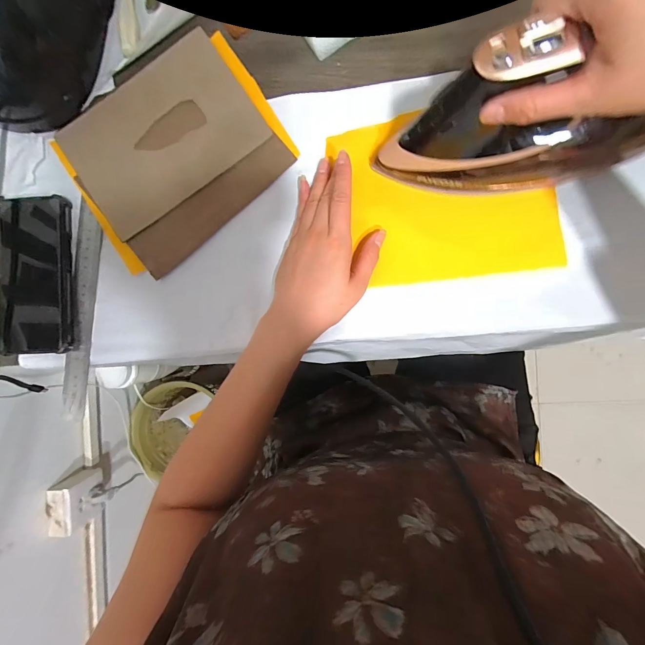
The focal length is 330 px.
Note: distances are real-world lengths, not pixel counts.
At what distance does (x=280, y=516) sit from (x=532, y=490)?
0.158 metres

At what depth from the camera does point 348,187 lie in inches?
11.56

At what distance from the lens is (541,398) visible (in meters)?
1.006

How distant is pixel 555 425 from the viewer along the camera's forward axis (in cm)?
100.8

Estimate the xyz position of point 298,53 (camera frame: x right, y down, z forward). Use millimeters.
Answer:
(-24, -278, 341)

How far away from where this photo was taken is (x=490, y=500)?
198mm

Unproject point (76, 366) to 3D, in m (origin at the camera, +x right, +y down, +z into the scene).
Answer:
(-0.268, 0.048, 0.360)

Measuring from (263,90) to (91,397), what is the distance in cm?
70.2

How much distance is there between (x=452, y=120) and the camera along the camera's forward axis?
25.2 centimetres

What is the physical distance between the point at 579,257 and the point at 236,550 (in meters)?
0.389

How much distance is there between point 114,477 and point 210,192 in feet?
2.506

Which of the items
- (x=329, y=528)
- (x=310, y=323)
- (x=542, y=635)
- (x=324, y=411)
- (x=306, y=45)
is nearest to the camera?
(x=542, y=635)

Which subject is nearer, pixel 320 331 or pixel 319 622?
pixel 319 622

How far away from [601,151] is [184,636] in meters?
0.459

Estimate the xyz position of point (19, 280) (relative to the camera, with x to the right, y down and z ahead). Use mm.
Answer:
(-352, -49, 384)

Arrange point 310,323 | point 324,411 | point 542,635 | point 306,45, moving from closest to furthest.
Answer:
point 542,635 → point 310,323 → point 306,45 → point 324,411

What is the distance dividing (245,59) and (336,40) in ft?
0.313

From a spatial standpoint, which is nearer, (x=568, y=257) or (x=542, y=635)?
(x=542, y=635)

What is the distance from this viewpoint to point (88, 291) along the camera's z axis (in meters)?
0.357

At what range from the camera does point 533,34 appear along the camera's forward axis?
201mm

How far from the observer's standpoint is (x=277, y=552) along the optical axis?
0.198 meters

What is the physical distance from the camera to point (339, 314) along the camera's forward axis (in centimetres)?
30.3

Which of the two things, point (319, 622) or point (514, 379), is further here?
point (514, 379)
